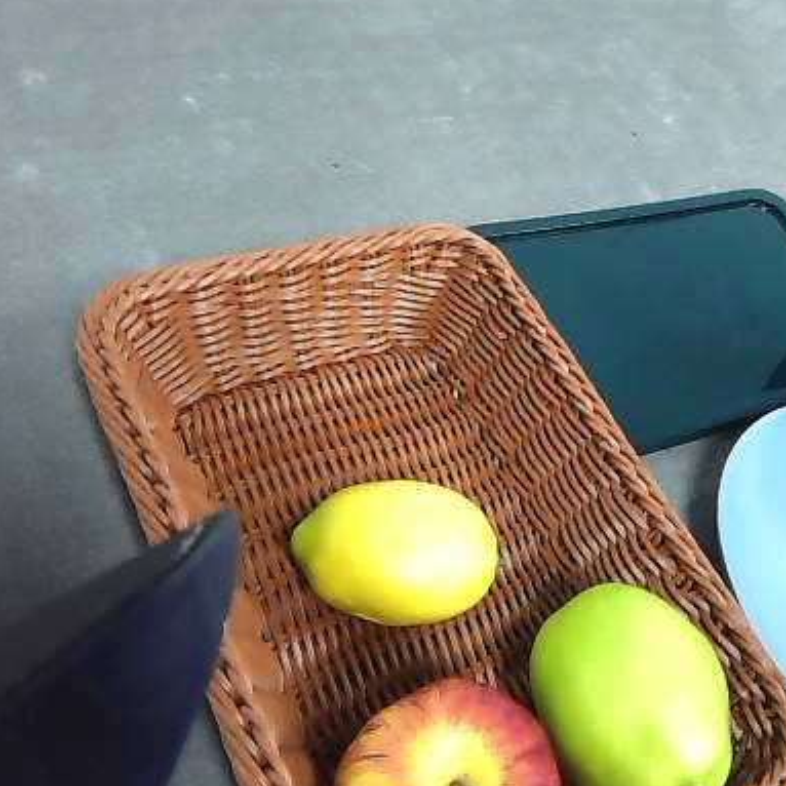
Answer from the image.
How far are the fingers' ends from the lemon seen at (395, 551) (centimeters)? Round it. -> 23 cm from the fingertips.
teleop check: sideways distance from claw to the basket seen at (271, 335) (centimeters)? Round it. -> 12 cm left.
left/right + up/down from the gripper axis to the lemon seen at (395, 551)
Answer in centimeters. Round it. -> Move the gripper 5 cm left and 12 cm down.
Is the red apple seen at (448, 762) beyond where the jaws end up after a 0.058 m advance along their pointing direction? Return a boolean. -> true
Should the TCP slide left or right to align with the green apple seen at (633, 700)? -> Right, no doubt.
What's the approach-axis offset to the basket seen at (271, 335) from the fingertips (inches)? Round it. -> Roughly 11 in ahead of the tips.
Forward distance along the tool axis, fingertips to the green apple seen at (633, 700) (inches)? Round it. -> About 6 in.
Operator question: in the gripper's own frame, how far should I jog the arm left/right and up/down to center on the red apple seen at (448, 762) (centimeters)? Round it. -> You'd move 3 cm left and 15 cm down.
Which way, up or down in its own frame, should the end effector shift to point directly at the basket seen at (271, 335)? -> Move the gripper down.
